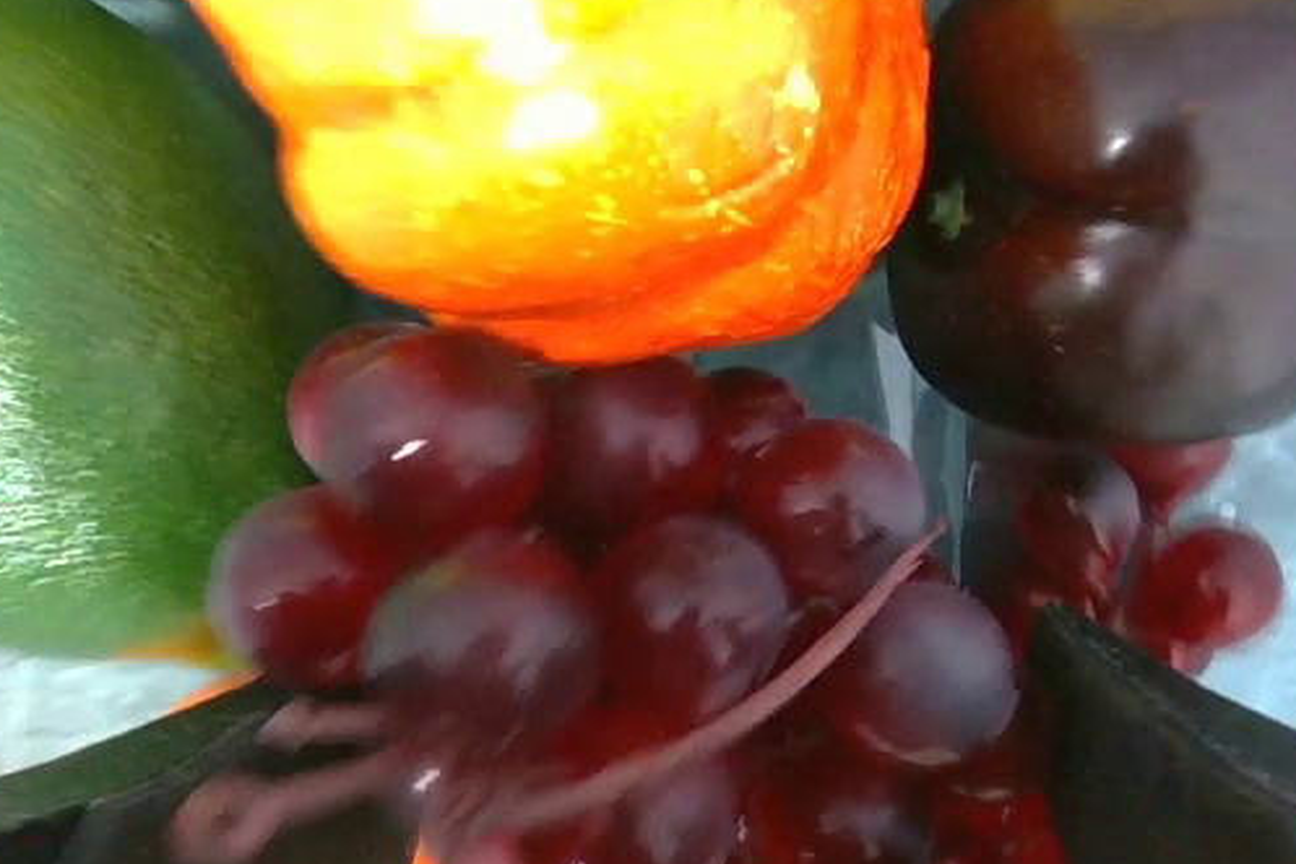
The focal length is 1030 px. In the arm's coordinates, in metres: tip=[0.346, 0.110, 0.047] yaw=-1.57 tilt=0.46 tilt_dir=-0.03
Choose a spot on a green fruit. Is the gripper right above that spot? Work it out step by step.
Green fruit: pixel (123, 292)
Where the gripper would land: (735, 623)
Error right in the picture ≈ -0.063 m
Error up in the picture ≈ 0.054 m
Picture right, in the arm's axes = (cos(yaw), sin(yaw)) = (cos(-1.57), sin(-1.57)) = (0.001, -1.000)
Picture up, in the arm's axes = (-sin(yaw), cos(yaw)) = (1.000, 0.001)
Move = error right · picture right + error up · picture up = -0.063 · (0.001, -1.000) + 0.054 · (1.000, 0.001) = (0.054, 0.063) m
Goal = tip + move = (0.346, 0.110) + (0.054, 0.063) = (0.400, 0.173) m
Length of the move = √(0.054² + 0.063²) = 0.083 m
Lined up (within 0.02 m)? 0.083 ≥ 0.02, so no
